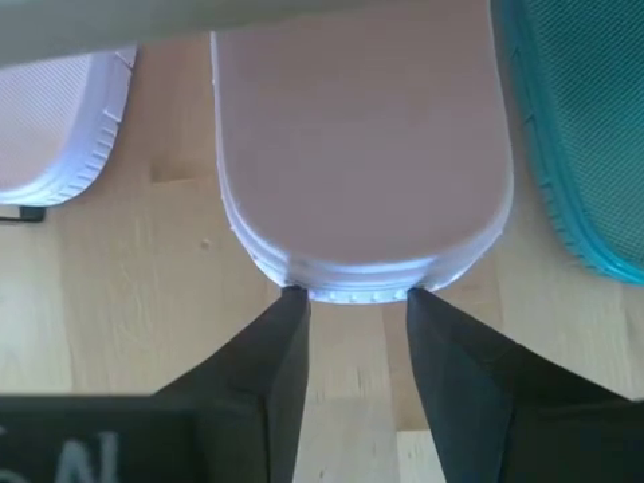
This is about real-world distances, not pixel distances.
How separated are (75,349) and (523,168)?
0.21m

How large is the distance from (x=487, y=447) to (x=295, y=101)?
0.276ft

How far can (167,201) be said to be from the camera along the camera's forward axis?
19.6 centimetres

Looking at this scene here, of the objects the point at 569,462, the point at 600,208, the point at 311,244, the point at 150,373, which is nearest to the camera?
the point at 569,462

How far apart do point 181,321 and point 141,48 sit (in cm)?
12.7

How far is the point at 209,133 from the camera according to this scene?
0.19 m

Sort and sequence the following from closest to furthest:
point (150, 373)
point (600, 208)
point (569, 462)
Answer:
point (569, 462)
point (600, 208)
point (150, 373)

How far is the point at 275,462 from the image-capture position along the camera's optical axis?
0.219 ft

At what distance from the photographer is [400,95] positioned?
0.346 feet

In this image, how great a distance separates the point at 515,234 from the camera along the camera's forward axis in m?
0.18

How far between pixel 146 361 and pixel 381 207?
0.14 metres

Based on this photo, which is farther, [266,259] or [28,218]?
[28,218]

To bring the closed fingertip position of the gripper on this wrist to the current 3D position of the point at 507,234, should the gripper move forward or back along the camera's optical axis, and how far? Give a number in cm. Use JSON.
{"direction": "forward", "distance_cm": 6.8}

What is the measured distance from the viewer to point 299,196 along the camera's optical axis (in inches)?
4.07

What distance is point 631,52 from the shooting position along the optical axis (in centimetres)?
14.5

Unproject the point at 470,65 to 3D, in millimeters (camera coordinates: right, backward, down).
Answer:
(37, -106, -43)

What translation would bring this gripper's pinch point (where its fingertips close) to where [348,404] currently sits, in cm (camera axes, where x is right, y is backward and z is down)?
(0.0, -7.3, 5.0)

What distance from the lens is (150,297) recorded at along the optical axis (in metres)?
0.20

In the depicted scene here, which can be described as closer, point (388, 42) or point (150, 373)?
point (388, 42)

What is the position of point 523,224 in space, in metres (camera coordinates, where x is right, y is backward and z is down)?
(0.083, -0.177, -0.007)

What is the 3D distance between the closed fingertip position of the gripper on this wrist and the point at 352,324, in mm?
76

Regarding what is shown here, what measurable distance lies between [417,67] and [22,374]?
0.22 meters

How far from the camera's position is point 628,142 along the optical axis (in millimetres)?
146

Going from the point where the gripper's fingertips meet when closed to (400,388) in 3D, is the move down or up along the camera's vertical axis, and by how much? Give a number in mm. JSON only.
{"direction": "down", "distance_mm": 42}

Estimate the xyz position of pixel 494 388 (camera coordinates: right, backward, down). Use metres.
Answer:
(0.026, -0.066, 0.022)

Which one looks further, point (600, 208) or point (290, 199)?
point (600, 208)
